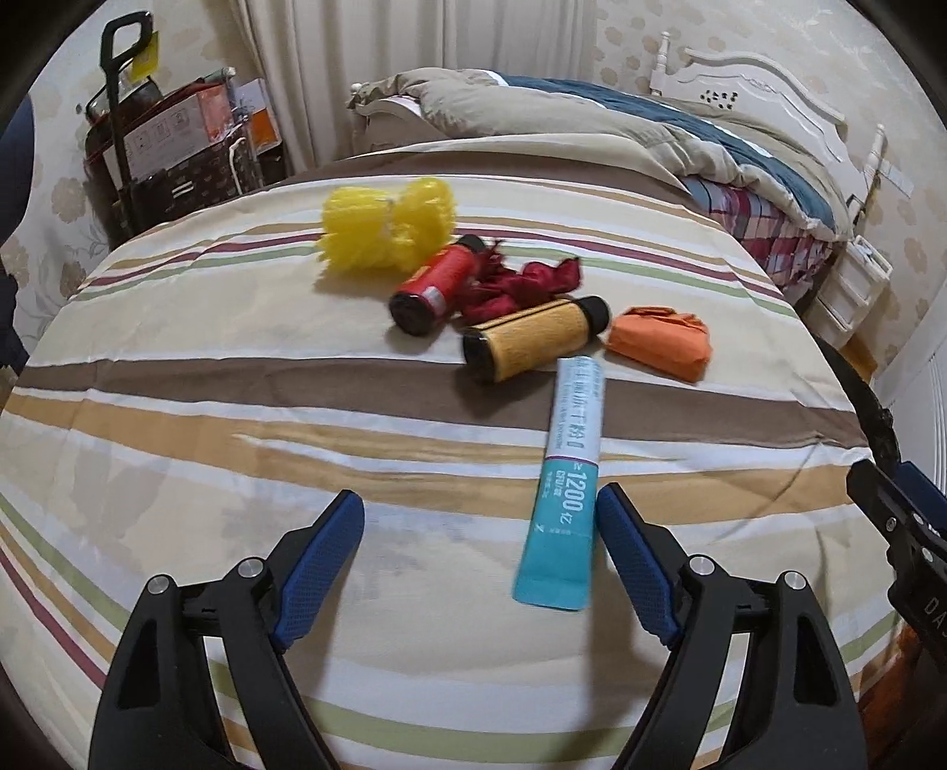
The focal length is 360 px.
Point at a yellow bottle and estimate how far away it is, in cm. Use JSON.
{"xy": [533, 338], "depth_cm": 13.8}
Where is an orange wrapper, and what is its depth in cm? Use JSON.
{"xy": [660, 341], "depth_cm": 15.2}
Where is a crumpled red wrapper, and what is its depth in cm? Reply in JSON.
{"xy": [521, 282], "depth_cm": 16.4}
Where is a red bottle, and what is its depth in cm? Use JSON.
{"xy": [435, 285], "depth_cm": 15.8}
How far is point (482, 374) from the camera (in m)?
0.139
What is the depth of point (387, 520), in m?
0.115
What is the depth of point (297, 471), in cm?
12.4
